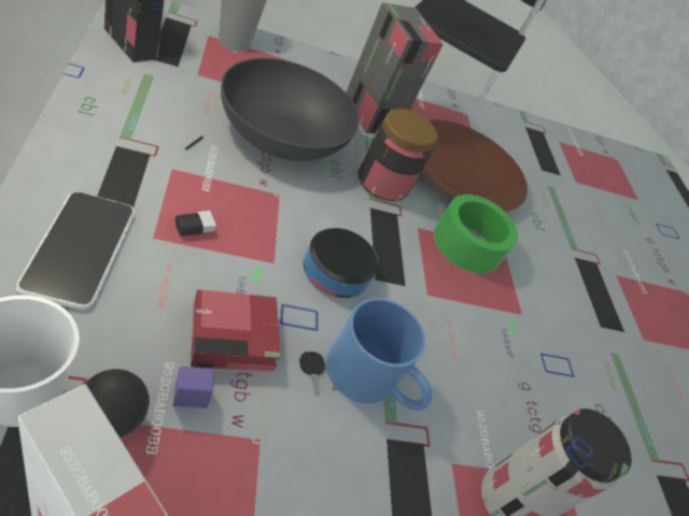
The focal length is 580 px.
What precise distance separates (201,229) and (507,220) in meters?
0.413

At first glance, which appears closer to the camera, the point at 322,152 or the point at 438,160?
the point at 322,152

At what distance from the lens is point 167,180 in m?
0.705

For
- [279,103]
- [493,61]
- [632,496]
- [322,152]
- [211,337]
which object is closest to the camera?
[211,337]

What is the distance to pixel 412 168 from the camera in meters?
0.774

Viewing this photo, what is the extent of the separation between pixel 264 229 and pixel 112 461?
432 millimetres

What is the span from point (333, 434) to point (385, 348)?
0.119 meters

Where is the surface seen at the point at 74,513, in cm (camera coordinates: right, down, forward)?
(-12.8, 12.2, 27.8)

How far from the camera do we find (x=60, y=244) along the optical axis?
58.7 cm

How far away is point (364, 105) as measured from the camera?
909 mm

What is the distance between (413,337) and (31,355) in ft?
1.153

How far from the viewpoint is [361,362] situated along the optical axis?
1.814 feet

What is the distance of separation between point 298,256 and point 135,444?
286 millimetres

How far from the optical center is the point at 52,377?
1.390 feet

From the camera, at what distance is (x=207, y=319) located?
0.566m

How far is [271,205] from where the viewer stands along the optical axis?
0.737 metres

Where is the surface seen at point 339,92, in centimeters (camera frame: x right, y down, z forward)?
(-0.7, -24.3, 85.8)

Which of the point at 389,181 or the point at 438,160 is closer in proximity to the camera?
the point at 389,181

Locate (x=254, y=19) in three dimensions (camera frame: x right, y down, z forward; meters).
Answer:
(-0.139, -0.368, 0.902)

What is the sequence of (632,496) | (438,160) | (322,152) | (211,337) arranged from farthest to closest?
(438,160) > (322,152) > (632,496) > (211,337)

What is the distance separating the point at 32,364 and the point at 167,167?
301 mm

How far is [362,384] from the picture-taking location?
1.875 ft

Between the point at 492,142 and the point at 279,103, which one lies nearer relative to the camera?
the point at 279,103
